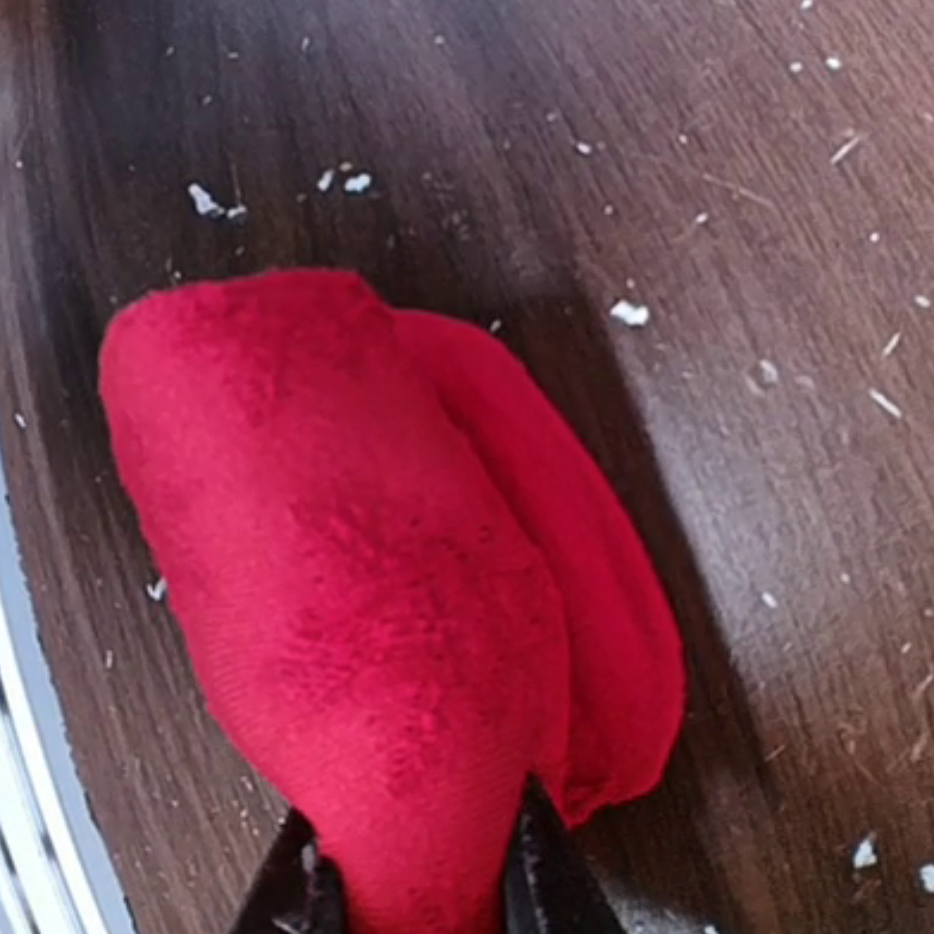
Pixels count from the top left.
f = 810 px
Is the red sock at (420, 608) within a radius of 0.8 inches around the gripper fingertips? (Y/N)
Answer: N
